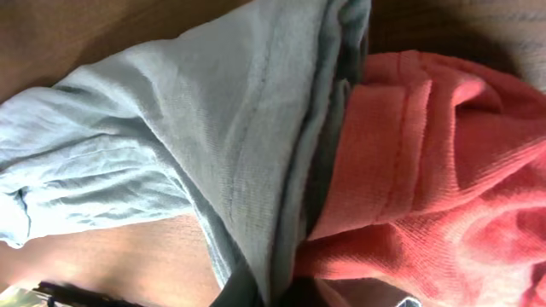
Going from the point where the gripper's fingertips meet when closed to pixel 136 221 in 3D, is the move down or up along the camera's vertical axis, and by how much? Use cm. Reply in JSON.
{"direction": "down", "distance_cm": 4.1}

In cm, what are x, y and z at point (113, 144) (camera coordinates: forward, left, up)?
(23.8, 13.6, 0.7)

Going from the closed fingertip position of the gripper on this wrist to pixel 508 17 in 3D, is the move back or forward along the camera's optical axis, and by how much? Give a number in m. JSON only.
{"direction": "forward", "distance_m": 0.022}

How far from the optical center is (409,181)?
8.7 centimetres

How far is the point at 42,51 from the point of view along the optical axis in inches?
9.25

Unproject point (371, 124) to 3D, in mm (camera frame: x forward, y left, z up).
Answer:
(92, -34, 9)

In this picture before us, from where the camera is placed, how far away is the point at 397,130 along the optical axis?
3.58 inches

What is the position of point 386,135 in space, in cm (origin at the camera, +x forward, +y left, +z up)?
(9.1, -3.8, 0.6)

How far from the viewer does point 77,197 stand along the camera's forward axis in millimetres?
332

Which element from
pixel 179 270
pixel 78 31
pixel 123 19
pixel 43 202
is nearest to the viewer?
pixel 123 19

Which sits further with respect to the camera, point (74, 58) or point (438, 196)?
point (74, 58)

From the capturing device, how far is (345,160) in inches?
3.48

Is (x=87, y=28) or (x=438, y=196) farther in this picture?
(x=87, y=28)

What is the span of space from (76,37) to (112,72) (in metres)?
0.059

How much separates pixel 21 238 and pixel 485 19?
665 mm

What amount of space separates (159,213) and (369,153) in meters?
0.247

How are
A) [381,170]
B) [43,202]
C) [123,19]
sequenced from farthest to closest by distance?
1. [43,202]
2. [123,19]
3. [381,170]

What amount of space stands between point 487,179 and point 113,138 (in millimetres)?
252

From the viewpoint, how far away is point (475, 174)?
3.57 inches

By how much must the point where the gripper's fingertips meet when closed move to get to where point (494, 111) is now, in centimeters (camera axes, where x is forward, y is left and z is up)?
(1.3, -8.8, 5.1)

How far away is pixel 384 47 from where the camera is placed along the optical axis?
140mm

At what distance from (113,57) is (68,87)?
0.074 metres

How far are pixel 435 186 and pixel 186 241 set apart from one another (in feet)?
0.904

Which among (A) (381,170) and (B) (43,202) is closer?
(A) (381,170)

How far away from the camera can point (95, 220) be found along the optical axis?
0.343 metres

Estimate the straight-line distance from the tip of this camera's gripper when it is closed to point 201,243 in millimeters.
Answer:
221

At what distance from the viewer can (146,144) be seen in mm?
215
